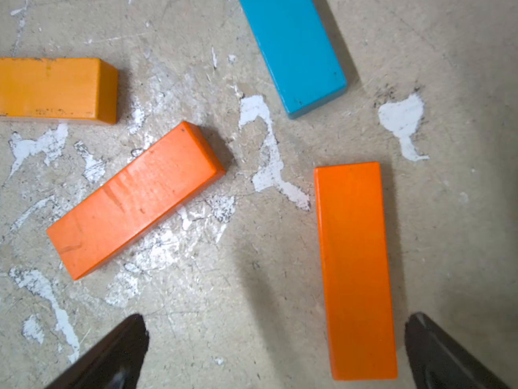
With respect to the gripper tips, the lateral displacement of the orange block located at x=354, y=268 is 0.03 m to the right.
